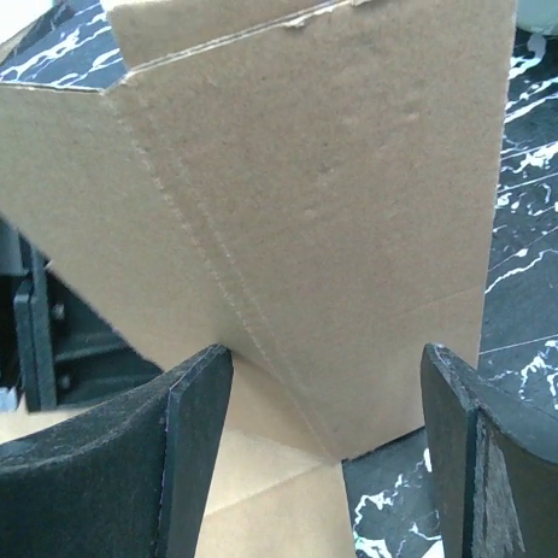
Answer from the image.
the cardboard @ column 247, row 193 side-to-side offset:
0.013 m left
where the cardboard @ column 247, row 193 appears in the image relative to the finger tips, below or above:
above
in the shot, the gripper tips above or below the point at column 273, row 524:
above
